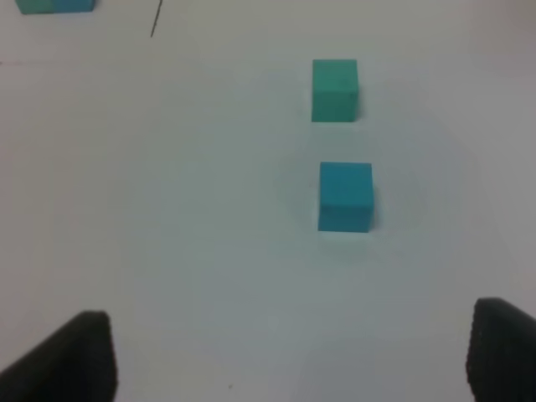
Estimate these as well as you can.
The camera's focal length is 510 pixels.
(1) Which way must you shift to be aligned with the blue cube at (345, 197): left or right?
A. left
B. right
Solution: B. right
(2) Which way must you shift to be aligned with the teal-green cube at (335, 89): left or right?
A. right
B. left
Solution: A. right
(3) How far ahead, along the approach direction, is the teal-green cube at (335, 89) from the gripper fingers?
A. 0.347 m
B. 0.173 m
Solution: A. 0.347 m
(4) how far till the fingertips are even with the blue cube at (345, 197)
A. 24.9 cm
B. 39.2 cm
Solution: A. 24.9 cm
